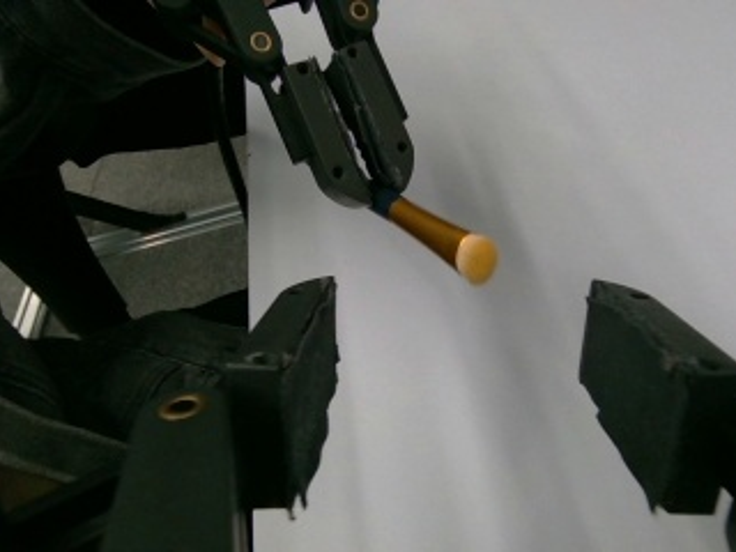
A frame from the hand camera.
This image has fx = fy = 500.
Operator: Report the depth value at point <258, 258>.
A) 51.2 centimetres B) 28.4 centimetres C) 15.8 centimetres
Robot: B)
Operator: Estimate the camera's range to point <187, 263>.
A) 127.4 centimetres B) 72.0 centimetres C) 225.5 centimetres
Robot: A)
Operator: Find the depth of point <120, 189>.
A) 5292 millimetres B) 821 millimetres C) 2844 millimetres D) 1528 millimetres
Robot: D)
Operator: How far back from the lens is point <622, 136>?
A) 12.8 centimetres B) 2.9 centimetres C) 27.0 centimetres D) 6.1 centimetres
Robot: C)
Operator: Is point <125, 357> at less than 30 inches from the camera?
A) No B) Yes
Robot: B)
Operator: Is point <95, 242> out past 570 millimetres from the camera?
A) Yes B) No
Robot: A)
